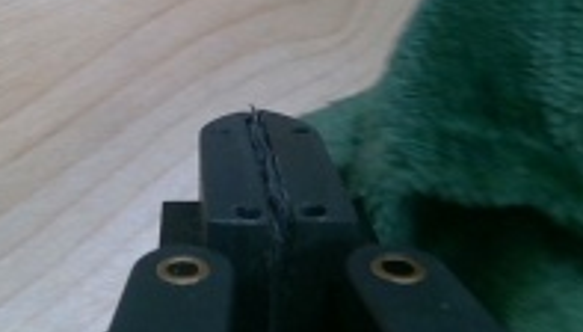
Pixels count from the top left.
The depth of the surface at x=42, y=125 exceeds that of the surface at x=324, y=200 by 77 mm.
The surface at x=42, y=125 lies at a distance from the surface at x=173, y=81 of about 39 mm.
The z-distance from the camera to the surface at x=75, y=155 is 160 mm.
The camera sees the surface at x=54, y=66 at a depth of 170 mm.
